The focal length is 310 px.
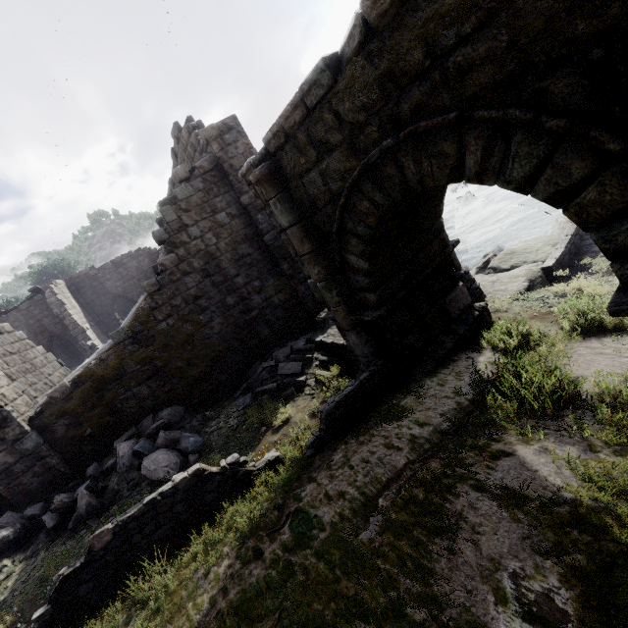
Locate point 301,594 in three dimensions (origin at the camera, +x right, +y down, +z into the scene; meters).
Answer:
(-0.14, 3.14, 3.52)

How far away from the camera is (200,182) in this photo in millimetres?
10031

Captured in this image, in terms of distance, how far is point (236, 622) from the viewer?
11.5 ft

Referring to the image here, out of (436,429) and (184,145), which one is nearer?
(436,429)

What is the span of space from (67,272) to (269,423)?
167ft

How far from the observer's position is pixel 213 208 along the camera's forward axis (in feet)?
33.6

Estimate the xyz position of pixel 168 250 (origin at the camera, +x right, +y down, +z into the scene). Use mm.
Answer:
(-4532, -1968, 9766)

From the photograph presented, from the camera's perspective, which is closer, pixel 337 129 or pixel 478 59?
pixel 478 59

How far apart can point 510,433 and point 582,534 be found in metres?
1.49

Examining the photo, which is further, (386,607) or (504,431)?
(504,431)

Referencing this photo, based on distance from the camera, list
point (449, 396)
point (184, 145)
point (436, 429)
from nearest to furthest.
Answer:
1. point (436, 429)
2. point (449, 396)
3. point (184, 145)

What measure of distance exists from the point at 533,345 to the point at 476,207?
963 inches

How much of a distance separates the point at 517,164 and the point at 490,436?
359 centimetres

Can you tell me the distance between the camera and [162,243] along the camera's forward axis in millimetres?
10070

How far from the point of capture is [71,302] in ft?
73.5

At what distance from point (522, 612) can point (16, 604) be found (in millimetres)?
8037

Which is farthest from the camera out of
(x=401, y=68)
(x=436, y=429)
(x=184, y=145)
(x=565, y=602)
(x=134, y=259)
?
(x=134, y=259)

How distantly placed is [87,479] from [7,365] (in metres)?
5.09

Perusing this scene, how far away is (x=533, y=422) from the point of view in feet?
14.7

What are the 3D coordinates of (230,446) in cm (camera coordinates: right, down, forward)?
(-199, 315, 745)

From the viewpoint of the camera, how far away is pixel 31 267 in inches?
1714

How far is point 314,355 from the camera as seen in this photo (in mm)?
9633

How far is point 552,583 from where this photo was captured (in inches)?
109
